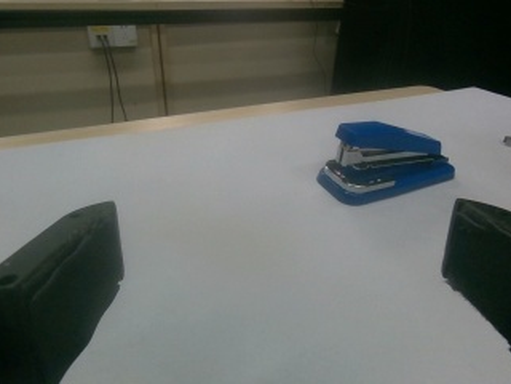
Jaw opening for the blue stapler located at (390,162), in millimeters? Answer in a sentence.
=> A grasp on the blue stapler located at (390,162) requires a jaw opening of about 64 millimeters.
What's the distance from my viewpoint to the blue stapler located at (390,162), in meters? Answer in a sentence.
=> The distance from the camera to the blue stapler located at (390,162) is 0.311 meters.
